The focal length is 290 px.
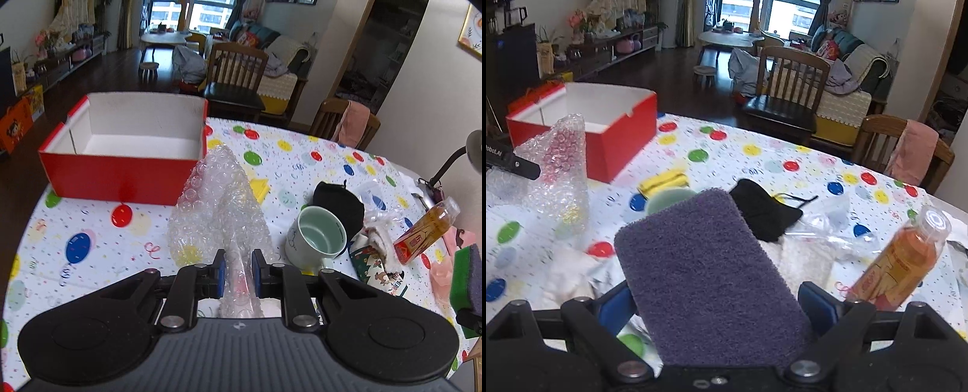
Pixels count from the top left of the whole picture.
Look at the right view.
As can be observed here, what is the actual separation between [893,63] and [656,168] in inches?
75.91

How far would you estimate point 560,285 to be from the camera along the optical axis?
300 mm

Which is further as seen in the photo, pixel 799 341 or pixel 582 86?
pixel 582 86

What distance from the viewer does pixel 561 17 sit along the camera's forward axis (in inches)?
90.93

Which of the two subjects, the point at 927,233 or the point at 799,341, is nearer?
the point at 799,341

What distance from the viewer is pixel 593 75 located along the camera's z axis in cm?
288.7

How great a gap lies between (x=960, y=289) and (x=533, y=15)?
3.339 meters

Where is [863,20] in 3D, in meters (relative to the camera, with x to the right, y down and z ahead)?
(1.599, -2.092, 2.728)

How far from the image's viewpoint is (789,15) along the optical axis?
417.0 centimetres

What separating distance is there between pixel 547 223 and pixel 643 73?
326.8 cm

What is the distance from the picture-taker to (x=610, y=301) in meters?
0.106

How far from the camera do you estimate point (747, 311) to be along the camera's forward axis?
114mm

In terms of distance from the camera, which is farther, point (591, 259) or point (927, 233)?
point (591, 259)

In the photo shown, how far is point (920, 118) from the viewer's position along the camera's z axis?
178.0cm

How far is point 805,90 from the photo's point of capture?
1781 mm

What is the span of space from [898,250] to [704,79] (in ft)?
10.627

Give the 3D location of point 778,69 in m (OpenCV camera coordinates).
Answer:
(0.337, -0.828, 1.766)

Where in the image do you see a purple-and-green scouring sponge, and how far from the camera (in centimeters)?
(703, 279), 12.1 centimeters
